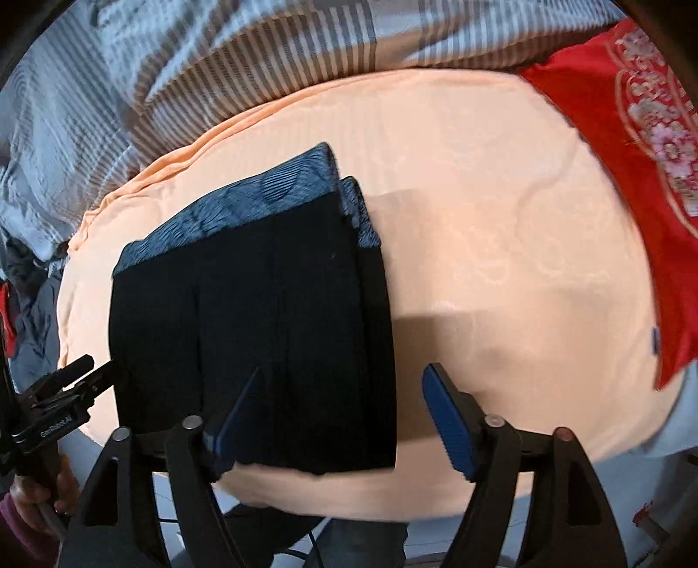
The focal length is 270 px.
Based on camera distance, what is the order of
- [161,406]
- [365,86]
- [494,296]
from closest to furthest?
[161,406] → [494,296] → [365,86]

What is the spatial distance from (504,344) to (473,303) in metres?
0.044

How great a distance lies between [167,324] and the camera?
169 mm

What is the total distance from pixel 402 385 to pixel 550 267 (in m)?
0.165

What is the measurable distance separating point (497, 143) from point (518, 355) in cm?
20.4

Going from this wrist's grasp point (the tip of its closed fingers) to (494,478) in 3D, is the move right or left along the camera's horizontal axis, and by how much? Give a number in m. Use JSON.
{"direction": "right", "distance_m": 0.036}

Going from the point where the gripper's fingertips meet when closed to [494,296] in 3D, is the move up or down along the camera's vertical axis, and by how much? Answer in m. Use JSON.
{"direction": "up", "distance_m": 0.037}

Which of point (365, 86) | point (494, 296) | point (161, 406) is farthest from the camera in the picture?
point (365, 86)

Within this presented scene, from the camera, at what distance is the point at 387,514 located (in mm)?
198

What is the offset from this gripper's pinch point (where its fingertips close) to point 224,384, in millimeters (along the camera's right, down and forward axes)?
(-74, 16, 18)

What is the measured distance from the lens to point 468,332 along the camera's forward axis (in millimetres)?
195

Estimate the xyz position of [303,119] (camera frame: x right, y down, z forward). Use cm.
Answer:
(-4.8, -21.0, 26.4)

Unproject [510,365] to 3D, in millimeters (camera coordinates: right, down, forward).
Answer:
(135, 55, 183)

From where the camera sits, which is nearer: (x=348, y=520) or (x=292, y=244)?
(x=292, y=244)

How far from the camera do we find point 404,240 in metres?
0.215

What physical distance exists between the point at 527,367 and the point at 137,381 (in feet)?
1.050

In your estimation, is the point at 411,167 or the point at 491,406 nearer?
the point at 491,406

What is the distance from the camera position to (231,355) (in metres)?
0.150

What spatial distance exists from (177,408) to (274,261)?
0.415ft

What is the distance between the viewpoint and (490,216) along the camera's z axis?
0.201m

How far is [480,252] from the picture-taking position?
20.0 cm

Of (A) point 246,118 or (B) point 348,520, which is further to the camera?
(A) point 246,118

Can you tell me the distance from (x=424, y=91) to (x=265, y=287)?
0.275 m

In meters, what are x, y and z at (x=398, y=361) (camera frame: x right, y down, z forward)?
(0.042, 0.050, 0.204)

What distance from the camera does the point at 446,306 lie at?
201 millimetres

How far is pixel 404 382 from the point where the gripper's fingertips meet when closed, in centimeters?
9.1

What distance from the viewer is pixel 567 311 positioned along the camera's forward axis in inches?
6.83
